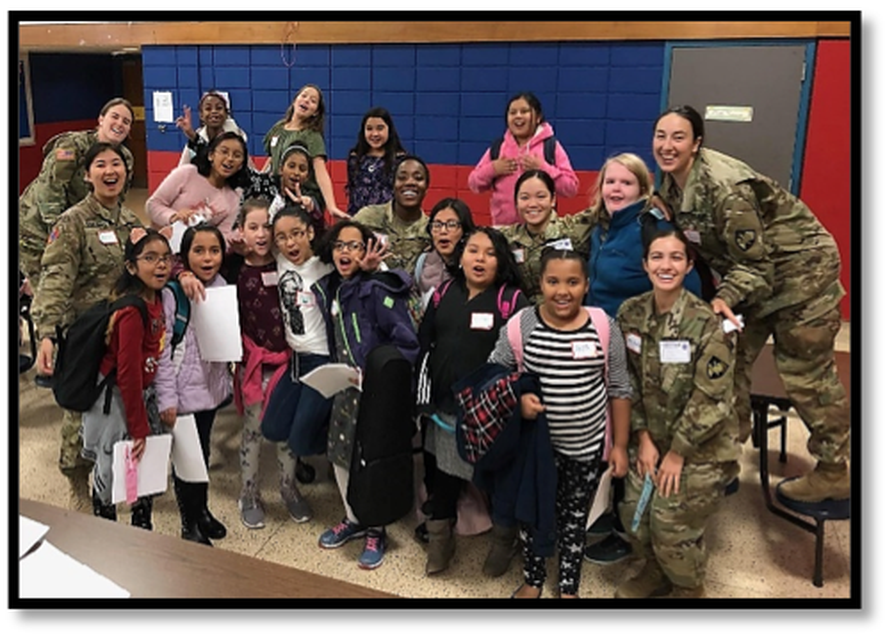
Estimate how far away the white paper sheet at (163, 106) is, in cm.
670.7
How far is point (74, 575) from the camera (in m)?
1.536
